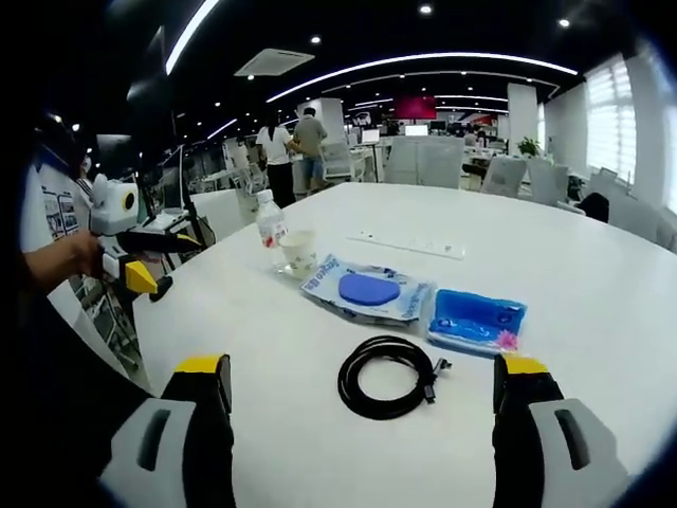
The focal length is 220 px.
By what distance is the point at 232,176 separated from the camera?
4538 millimetres

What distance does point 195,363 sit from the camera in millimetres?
75

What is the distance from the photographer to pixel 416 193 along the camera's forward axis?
3.130 feet

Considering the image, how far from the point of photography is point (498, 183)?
1.353 m

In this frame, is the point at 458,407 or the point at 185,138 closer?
the point at 458,407

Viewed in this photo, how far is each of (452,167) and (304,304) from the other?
1016mm

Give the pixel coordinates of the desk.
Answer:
(592, 274)

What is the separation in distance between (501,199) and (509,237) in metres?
0.441

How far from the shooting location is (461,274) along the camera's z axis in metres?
0.422

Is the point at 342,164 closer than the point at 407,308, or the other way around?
the point at 407,308

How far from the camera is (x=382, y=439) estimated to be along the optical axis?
0.603 ft

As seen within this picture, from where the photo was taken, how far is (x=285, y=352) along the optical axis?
11.83 inches

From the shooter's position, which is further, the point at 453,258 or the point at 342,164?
the point at 342,164

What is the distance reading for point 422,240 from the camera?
22.07 inches

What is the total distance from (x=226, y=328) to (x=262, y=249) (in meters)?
0.306

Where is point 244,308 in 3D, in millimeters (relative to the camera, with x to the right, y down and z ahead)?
(-215, 100, 392)

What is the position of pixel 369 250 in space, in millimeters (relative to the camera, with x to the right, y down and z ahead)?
(37, -18, 540)

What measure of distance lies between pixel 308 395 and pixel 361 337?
0.119 metres
